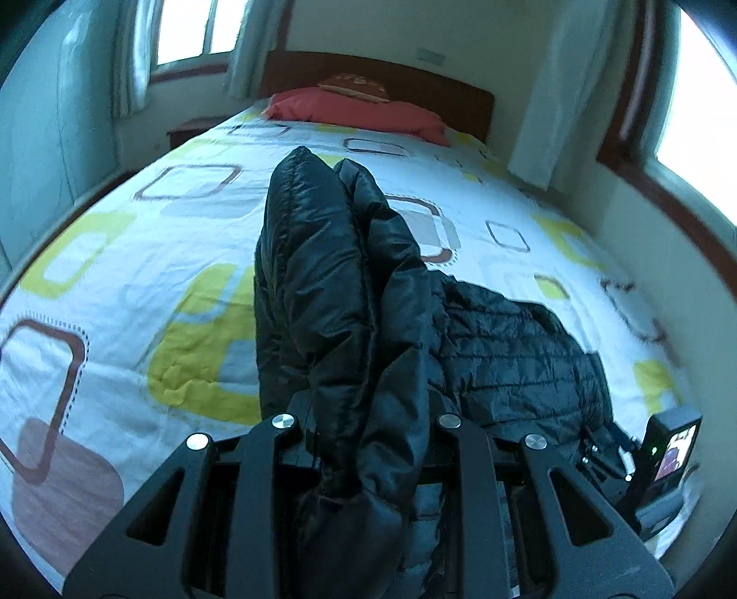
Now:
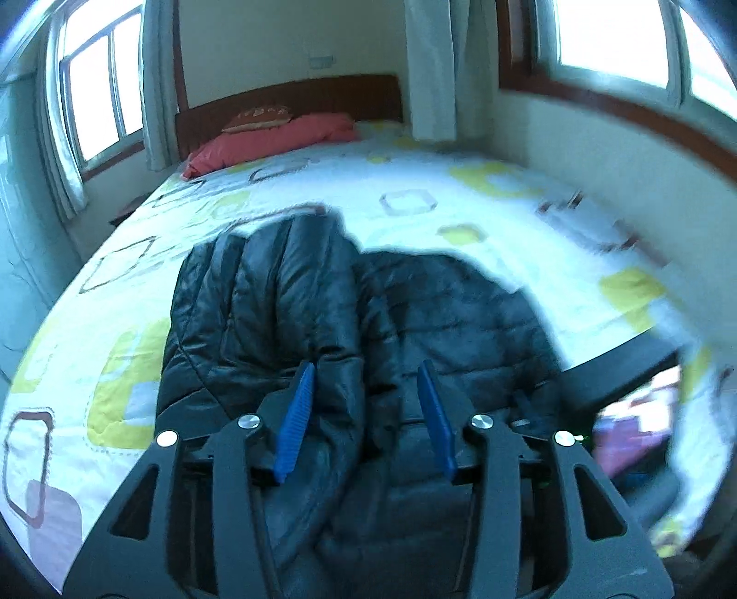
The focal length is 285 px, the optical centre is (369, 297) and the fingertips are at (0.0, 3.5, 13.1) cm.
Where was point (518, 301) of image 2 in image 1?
[589, 358]
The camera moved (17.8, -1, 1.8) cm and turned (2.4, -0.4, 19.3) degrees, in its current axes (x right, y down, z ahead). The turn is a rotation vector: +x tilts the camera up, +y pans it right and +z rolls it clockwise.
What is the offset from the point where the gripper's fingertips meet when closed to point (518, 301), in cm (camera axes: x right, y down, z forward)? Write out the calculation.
Same point in image 1: (589, 358)
Lens distortion: too large to triangulate
Estimated depth ≈ 27.1 cm
Right of the camera ≈ 15.7 cm
Down from the camera ≈ 0.4 cm
Offset = (right, down, depth) - fingertips = (15.7, 0.4, 27.1) - (0.0, 3.5, 13.1) = (15.7, -3.1, 14.0) cm
If I closed now, would that point be between the fingertips? no
